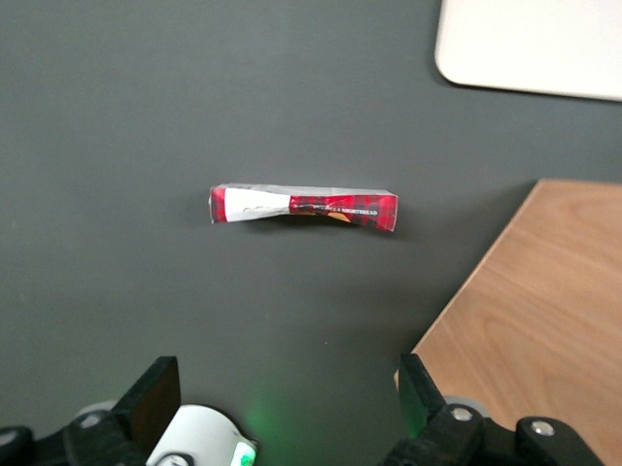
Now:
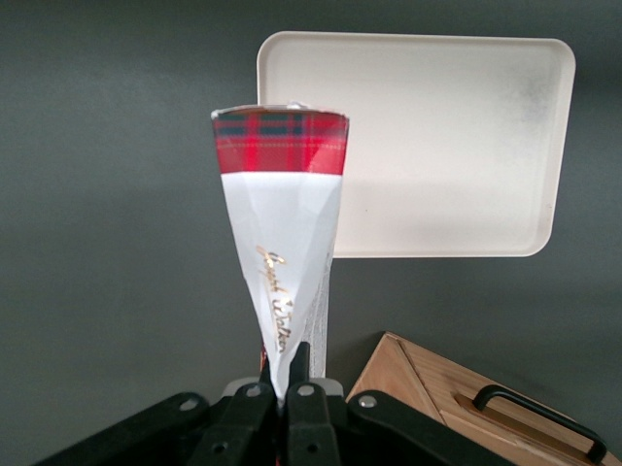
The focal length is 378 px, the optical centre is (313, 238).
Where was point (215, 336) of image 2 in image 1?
[368, 165]
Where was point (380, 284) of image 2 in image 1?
[544, 126]
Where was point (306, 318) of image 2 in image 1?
moved
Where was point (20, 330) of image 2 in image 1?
[181, 138]
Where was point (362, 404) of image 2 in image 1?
on the gripper
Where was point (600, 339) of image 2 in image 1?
out of view
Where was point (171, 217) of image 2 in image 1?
[348, 31]
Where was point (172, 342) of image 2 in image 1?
[324, 166]
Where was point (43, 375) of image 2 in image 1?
[193, 188]
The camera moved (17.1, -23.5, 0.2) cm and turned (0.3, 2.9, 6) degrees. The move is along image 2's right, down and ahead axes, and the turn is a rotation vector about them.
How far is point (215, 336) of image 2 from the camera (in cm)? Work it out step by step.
Same point in image 1: (368, 165)
Lens distortion: small
Without the rotation = (368, 165) rotated by (-0.3, -2.9, -6) degrees = (341, 163)
Parallax in y = 163 - 336 = -173 px
Pixels from centre = 163 - 238 = -75 px
Depth = (focal length * move down - pixels from centre * move ahead) / parallax = (378 * (-23.5) - (-75) * 0.2) / (-173) = (-8883 - (-15)) / (-173) = -8868 / (-173) = 51.3 cm
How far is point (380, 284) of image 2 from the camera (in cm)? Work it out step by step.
Same point in image 1: (544, 126)
Lens distortion: small
Without the rotation = (544, 126) rotated by (-0.3, -2.9, -6) degrees = (506, 109)
Parallax in y = 109 - 284 = -175 px
Pixels from centre = 109 - 238 = -129 px
Depth = (focal length * move down - pixels from centre * move ahead) / parallax = (378 * (-23.5) - (-129) * 0.2) / (-175) = (-8883 - (-25.8)) / (-175) = -8857.2 / (-175) = 50.6 cm
